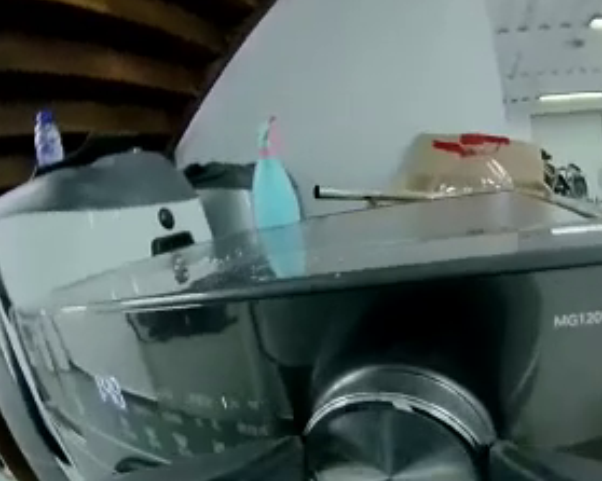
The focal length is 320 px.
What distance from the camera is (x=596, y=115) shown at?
4.343 metres

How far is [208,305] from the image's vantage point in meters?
0.139

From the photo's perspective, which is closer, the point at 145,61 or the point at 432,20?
the point at 432,20

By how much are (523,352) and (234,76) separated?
6.536 feet

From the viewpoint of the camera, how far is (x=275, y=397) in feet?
0.398

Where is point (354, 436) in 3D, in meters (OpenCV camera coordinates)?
(0.013, 0.057, 0.083)

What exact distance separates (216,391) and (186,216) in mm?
779

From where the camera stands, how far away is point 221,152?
193.1 cm

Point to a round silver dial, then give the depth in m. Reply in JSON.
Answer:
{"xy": [400, 460], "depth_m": 0.077}

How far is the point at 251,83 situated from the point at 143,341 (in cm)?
183.9

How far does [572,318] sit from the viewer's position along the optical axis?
7.1 centimetres

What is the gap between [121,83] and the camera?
1.487m

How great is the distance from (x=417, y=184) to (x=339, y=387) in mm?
1327

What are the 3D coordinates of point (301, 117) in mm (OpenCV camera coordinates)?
(-16, -632, 1694)

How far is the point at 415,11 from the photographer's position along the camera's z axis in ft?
4.562

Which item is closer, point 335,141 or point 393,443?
point 393,443

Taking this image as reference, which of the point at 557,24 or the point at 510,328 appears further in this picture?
the point at 557,24

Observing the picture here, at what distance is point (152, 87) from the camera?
162.7 centimetres
